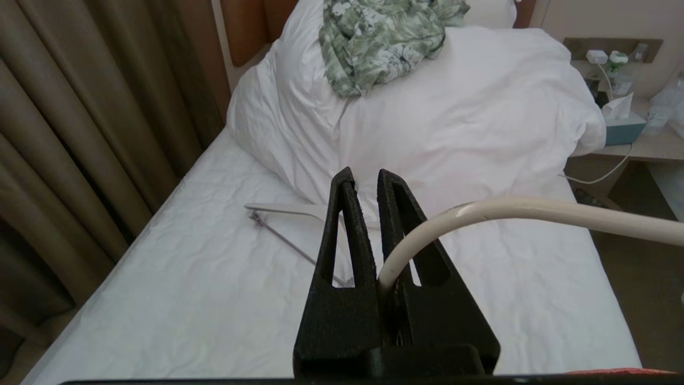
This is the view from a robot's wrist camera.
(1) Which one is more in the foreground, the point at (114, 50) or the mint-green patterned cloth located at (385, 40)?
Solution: The mint-green patterned cloth located at (385, 40).
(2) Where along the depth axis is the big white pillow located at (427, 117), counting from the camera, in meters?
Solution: 0.823 m.
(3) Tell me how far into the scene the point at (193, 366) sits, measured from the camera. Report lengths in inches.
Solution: 26.7 in.
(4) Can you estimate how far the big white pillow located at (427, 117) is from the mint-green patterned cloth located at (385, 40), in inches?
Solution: 8.3 in.
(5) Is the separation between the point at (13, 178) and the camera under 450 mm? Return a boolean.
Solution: False
